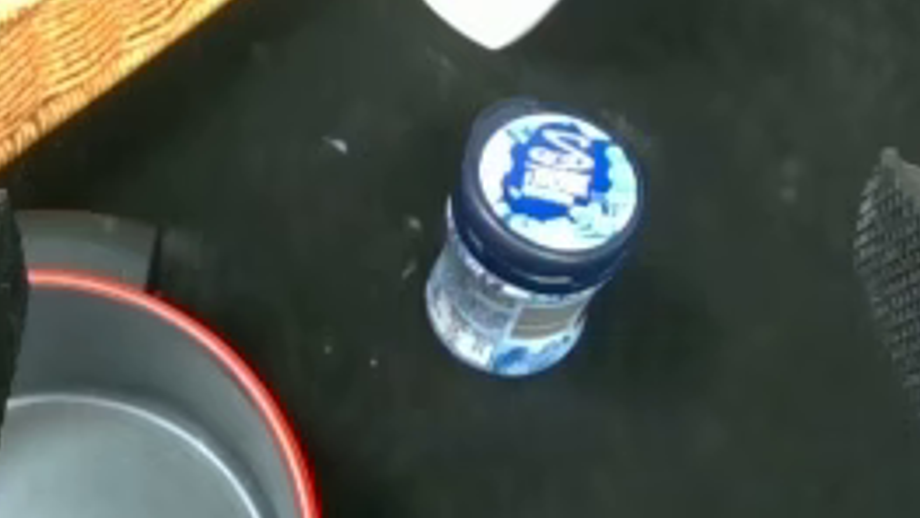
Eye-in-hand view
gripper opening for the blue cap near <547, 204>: 4.4 centimetres
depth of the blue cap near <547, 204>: 28.1 centimetres
